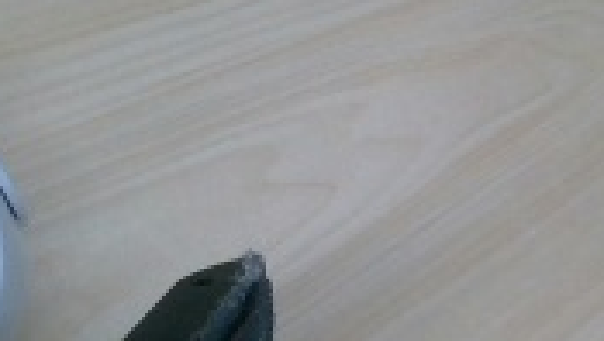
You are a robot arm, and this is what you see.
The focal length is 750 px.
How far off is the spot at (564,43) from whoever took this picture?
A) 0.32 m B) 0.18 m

A) 0.32 m

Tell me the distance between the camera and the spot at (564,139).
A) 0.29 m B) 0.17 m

A) 0.29 m

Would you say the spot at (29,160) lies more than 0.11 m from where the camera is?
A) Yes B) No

A) Yes

